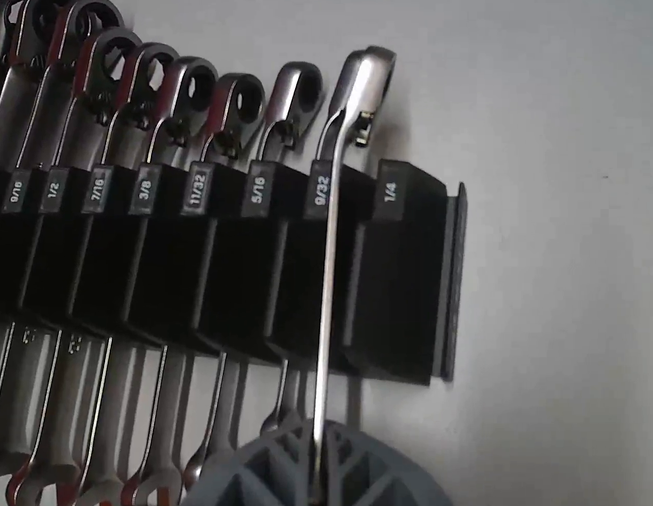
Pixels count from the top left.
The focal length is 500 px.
> Is the small chrome wrench at (330, 236) nearer the camera than the spot at (418, 111) is? Answer yes or no.
Yes
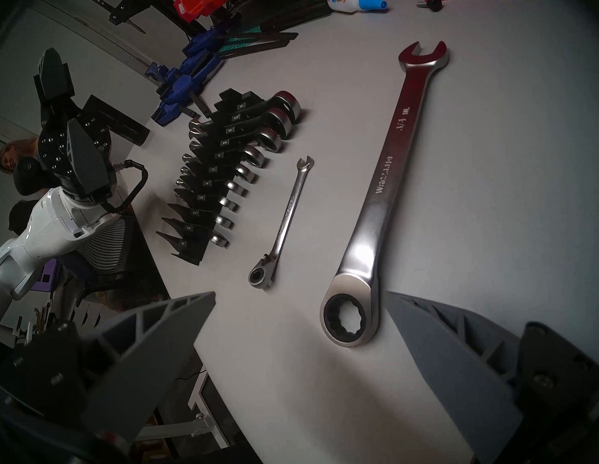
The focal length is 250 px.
> Is the spot at (177, 148) nearer the camera than the spot at (232, 262) is? Answer yes or no.
No
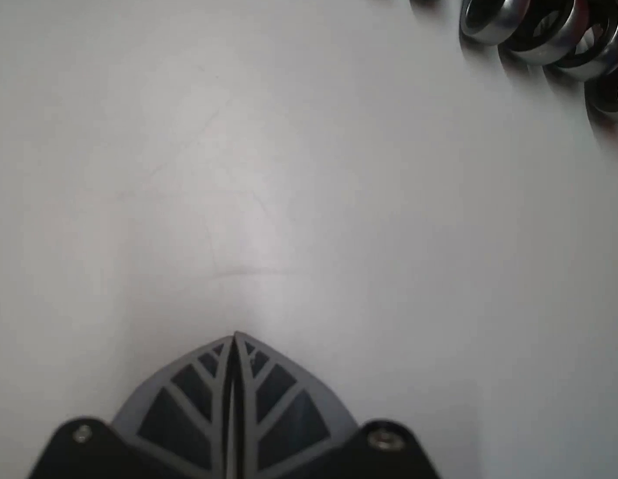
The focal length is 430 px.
> Is the spot at (281, 392) nearer the camera than the spot at (302, 345) is? Answer yes or no.
Yes
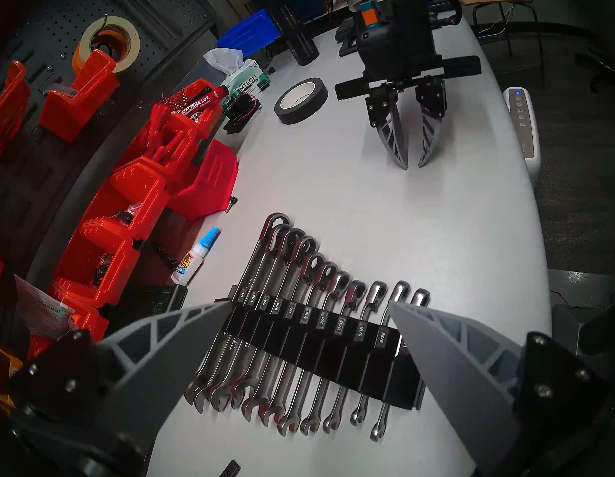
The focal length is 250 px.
> Is the black tape roll at (300, 100) nearer the camera than the longest wrench at (257, 251) is? Answer yes or no.
No
